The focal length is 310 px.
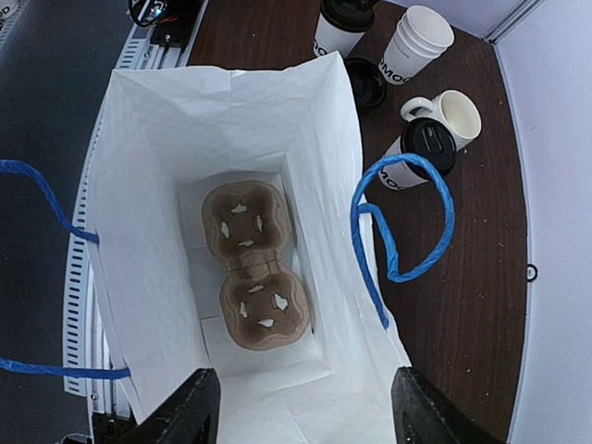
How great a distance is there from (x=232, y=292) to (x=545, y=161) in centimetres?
68.0

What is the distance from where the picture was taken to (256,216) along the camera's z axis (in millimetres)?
437

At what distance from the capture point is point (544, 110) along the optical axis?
53.2 centimetres

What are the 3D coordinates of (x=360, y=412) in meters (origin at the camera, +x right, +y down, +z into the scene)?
(0.052, 0.169, 0.237)

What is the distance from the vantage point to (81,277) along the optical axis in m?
0.368

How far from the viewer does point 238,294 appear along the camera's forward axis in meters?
0.407

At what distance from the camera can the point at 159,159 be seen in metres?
0.295

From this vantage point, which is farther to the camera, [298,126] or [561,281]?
[561,281]

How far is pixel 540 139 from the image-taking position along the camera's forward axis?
549mm

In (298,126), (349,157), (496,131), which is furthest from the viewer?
(496,131)

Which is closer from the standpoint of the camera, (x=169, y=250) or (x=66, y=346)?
(x=169, y=250)

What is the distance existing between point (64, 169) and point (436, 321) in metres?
0.643

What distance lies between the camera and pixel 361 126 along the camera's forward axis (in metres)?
0.500

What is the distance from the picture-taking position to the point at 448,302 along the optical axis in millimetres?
480

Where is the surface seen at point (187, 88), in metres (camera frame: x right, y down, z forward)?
(-0.077, -0.089, 0.191)

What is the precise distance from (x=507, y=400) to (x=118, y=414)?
71.3cm

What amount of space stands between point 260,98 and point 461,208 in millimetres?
440

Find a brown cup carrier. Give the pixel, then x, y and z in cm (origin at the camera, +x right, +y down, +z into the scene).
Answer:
[253,264], at (-5.8, 5.5, 38.4)
